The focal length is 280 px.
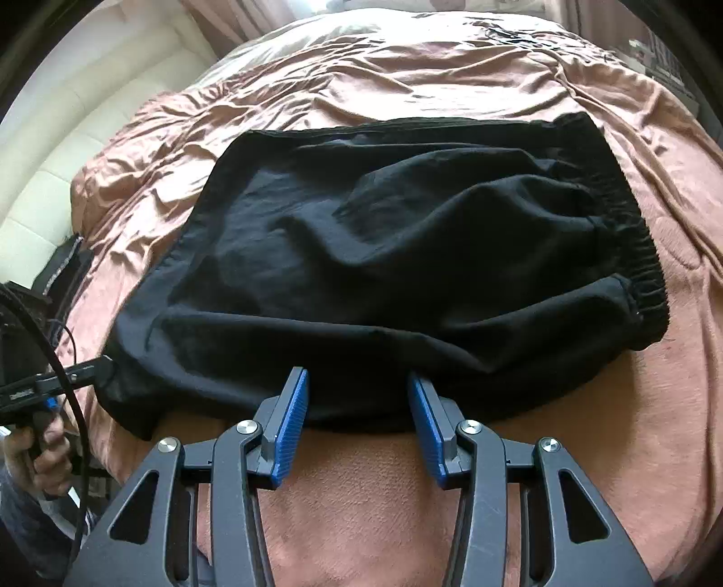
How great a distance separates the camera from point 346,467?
4.76 inches

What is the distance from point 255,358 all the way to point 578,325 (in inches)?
5.63

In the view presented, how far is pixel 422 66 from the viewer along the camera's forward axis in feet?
0.95

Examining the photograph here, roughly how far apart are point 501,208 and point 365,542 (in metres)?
0.17

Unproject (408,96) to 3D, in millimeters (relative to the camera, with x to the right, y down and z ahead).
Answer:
(56, -249, 266)

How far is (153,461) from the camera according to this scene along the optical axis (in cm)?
5.8

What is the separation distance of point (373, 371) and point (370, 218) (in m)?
0.08

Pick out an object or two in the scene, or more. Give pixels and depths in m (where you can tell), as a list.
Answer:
- black cable (62, 375)
- rumpled brown blanket (452, 90): 0.256 m

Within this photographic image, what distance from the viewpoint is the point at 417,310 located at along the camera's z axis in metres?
0.12

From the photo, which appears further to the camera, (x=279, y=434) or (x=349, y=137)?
(x=349, y=137)

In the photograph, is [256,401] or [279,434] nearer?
[279,434]

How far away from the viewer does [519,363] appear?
0.11 meters

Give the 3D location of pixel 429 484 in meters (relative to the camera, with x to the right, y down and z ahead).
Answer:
(0.031, 0.079, 0.108)

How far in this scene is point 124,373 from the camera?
12.8cm

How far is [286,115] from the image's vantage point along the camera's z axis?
13.23 inches

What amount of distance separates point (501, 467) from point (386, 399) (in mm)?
61

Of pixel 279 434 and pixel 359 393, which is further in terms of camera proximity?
pixel 359 393

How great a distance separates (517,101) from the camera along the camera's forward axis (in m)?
0.22
